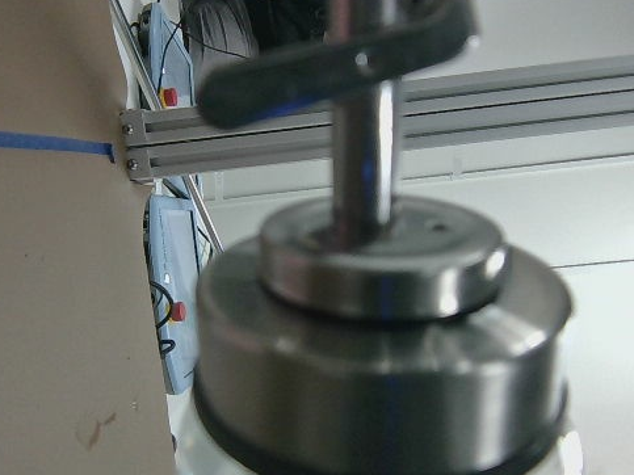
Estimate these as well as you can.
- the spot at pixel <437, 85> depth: 543 mm
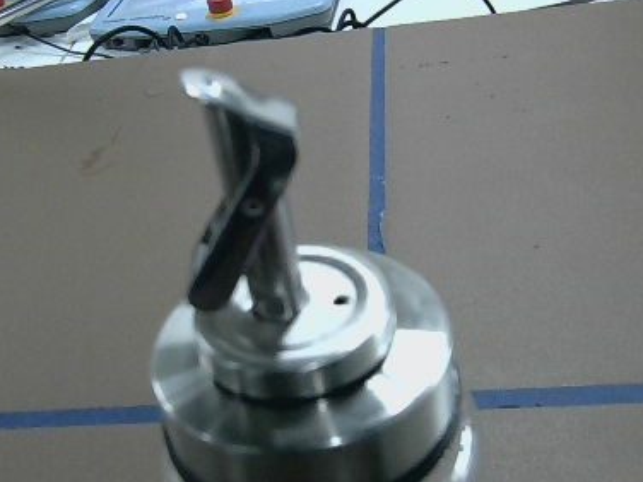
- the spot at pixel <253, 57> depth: 642 mm
